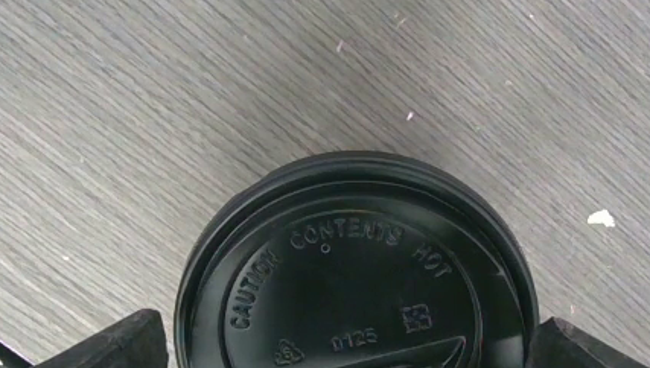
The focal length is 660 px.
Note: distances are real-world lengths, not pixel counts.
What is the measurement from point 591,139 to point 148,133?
162 millimetres

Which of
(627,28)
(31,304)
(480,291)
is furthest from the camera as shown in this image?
(31,304)

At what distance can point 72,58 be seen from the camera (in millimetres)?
241

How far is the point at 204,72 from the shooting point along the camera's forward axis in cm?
24.0

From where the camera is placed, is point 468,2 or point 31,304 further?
point 31,304

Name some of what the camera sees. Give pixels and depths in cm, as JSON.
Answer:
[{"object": "table", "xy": [637, 61], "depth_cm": 23.3}]

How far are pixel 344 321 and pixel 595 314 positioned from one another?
149 mm

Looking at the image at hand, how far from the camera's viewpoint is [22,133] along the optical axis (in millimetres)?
247

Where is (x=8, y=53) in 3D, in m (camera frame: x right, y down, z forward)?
(-0.111, -0.045, 0.242)

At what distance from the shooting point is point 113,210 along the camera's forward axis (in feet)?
0.825

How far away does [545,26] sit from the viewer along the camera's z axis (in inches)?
9.14

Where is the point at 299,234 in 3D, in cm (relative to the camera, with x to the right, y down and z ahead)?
(-0.5, 1.1, 14.4)

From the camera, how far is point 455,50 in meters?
0.235

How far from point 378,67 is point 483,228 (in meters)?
0.105

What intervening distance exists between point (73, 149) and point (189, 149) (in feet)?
0.139

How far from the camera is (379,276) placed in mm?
144

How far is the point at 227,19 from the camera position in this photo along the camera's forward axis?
23.7cm

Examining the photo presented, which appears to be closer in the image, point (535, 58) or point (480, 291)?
point (480, 291)
